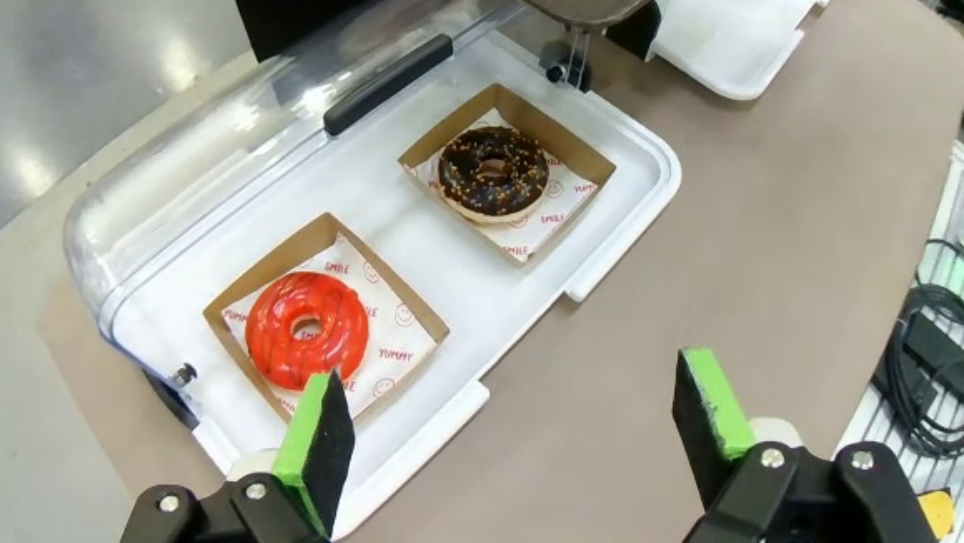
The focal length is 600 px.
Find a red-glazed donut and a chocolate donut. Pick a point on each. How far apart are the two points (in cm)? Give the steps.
Red-glazed donut: at (303, 297), depth ≈ 42.1 cm
Chocolate donut: at (491, 169), depth ≈ 50.4 cm
Difference in the image plane ≈ 16.7 cm
Depth difference = 50.4 − 42.1 = 8.3 cm
Distance = √(difference in the image plane² + depth difference²) = √(16.7² + 8.3²) = 18.6 cm
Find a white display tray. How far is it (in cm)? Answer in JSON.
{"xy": [728, 35], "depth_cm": 66.6}
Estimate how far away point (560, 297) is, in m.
0.478
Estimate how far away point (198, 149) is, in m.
0.331
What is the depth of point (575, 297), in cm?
45.5
